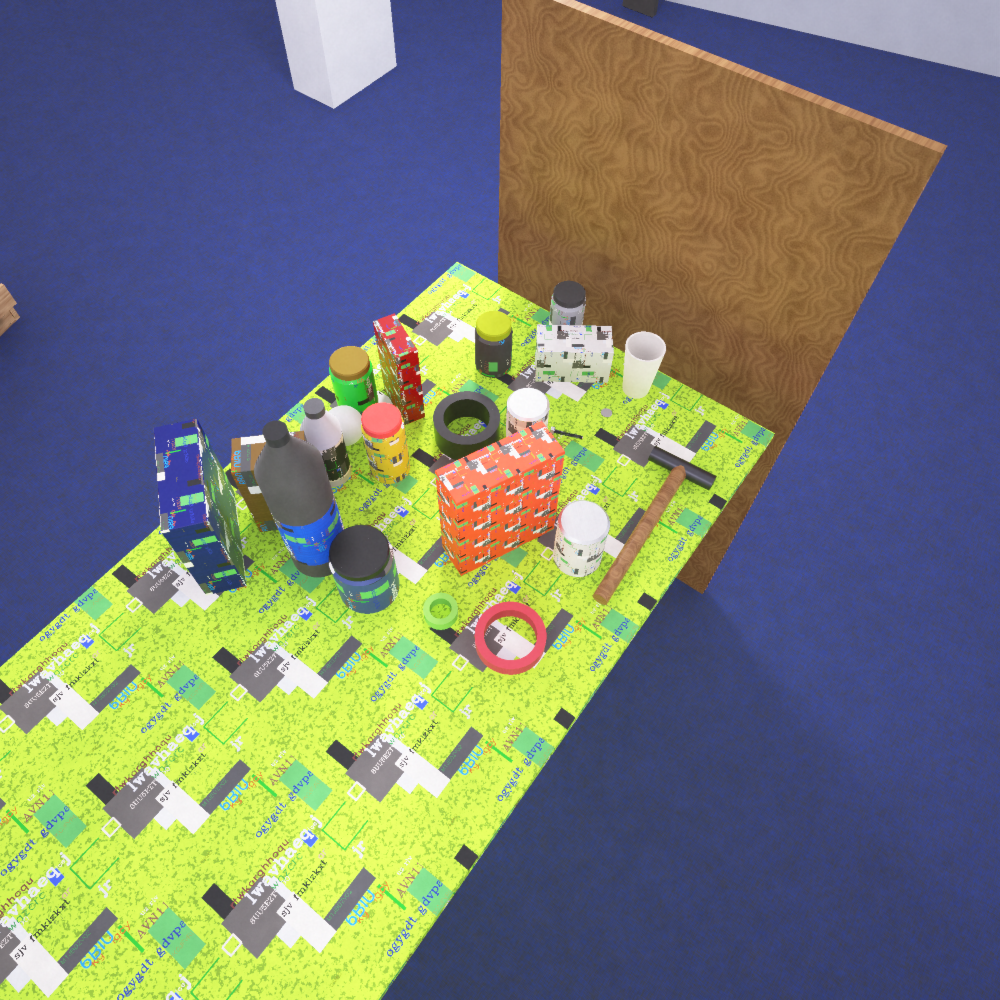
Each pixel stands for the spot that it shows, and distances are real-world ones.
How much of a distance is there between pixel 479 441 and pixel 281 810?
60.7 centimetres

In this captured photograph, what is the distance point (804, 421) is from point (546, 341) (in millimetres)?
1439

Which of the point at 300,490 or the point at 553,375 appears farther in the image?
the point at 553,375

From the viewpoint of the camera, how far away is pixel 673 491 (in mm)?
1263

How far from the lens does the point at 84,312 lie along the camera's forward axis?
2.695m

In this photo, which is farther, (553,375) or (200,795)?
(553,375)

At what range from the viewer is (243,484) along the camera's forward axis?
1.124m

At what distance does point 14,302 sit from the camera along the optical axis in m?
2.540

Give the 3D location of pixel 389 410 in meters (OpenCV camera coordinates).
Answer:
(-0.166, -0.134, 1.193)

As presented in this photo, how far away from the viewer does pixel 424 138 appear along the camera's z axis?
10.575 feet

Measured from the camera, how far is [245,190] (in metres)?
3.039

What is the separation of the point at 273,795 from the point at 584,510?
0.565 m

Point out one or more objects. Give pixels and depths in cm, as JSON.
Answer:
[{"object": "cup", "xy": [639, 369], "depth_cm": 131.4}]

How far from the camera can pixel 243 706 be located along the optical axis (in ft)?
3.592

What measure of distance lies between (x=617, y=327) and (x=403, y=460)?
0.626 m

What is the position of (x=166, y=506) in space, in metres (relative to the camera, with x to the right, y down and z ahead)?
(-0.434, 0.008, 1.036)

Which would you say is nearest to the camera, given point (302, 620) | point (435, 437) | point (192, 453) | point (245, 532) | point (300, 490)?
point (300, 490)

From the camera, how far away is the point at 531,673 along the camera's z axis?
3.692 feet
